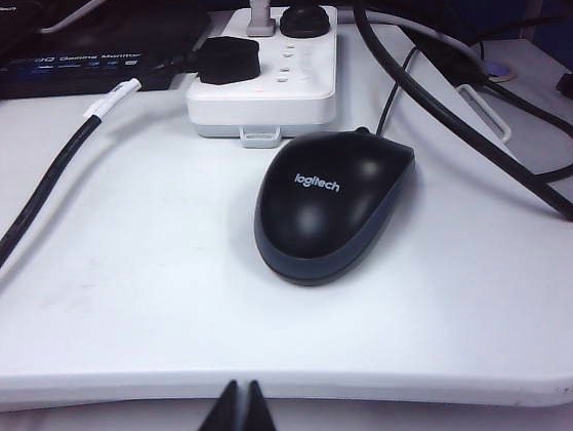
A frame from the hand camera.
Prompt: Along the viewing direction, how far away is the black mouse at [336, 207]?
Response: 7.6 inches

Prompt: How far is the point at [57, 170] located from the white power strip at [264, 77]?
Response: 5.2 inches

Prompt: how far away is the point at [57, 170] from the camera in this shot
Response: 9.7 inches

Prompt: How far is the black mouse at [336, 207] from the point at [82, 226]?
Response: 5.0 inches

